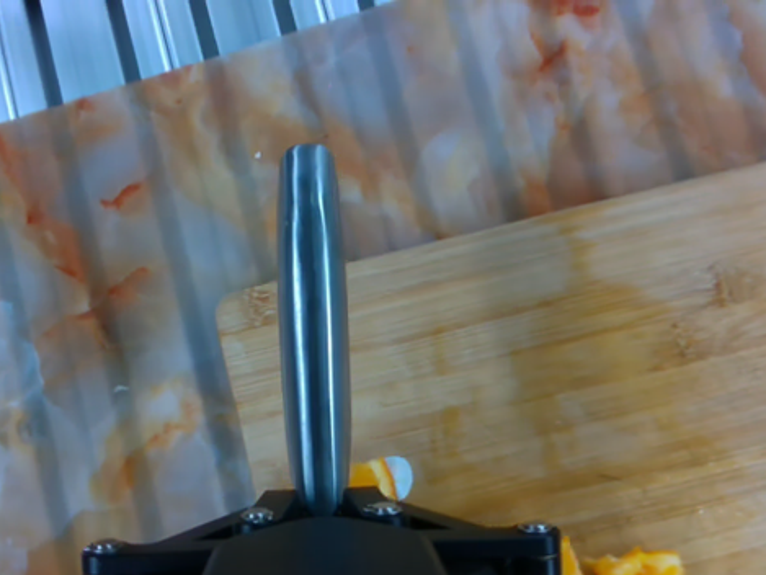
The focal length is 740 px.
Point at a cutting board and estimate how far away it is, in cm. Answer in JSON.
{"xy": [600, 343], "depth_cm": 32.5}
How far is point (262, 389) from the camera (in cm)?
33.0
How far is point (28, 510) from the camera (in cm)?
34.5
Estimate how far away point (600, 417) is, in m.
0.321
